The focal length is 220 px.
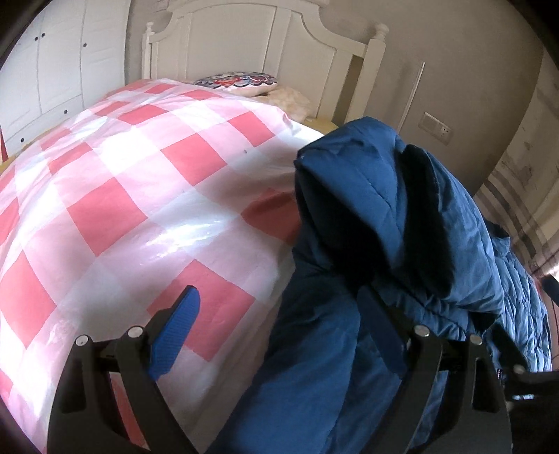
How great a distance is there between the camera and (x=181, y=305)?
0.09 meters

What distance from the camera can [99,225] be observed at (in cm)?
12.3

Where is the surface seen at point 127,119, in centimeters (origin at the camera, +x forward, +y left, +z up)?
(19.4, 18.9, 13.8)

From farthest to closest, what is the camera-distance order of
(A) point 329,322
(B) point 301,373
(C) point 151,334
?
1. (A) point 329,322
2. (B) point 301,373
3. (C) point 151,334

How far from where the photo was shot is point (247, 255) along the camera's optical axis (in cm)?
16.5

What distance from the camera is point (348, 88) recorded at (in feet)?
2.48

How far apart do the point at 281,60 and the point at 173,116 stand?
0.86m

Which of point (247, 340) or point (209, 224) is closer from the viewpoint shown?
point (247, 340)

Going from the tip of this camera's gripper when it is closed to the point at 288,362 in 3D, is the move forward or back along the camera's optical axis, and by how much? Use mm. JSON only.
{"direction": "back", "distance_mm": 31}

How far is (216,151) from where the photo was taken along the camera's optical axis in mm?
226

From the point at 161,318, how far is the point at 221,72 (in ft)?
4.01

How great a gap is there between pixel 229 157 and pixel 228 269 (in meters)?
0.14

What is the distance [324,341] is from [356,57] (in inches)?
39.25

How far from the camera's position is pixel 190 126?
22.0 centimetres

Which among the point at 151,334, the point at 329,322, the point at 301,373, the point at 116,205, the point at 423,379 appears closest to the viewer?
the point at 423,379

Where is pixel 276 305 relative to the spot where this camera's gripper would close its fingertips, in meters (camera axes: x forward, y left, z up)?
(0.011, 0.001, -0.017)

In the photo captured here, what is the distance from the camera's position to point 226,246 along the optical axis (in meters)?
0.17

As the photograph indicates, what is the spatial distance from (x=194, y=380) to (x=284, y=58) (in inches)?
43.12

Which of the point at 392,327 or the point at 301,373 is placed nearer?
the point at 392,327

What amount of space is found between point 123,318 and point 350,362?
14.7 cm

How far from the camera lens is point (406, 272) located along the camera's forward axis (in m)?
0.13

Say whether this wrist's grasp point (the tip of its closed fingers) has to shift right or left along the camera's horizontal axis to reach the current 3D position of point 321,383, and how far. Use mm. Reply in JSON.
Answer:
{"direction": "right", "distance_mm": 23}

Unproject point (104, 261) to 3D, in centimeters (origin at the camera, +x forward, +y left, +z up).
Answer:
(11.7, 12.5, -2.2)

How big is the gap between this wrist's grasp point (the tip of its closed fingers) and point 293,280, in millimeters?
19

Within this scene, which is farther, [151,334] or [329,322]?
[329,322]

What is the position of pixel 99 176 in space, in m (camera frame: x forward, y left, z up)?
(0.138, 0.160, 0.048)

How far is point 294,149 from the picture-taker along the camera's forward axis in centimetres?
29.6
